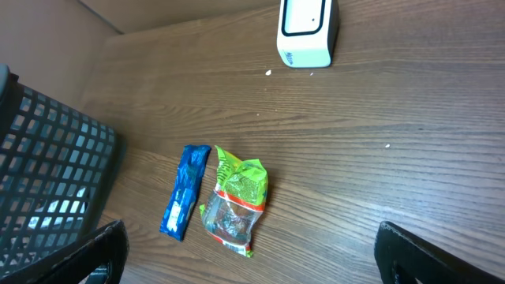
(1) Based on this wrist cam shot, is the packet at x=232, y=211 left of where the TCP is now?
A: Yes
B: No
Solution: A
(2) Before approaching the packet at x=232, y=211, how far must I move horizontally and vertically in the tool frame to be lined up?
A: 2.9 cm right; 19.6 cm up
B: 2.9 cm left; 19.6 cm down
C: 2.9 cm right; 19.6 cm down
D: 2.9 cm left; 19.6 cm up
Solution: B
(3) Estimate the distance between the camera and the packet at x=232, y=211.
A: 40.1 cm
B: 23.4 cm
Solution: A
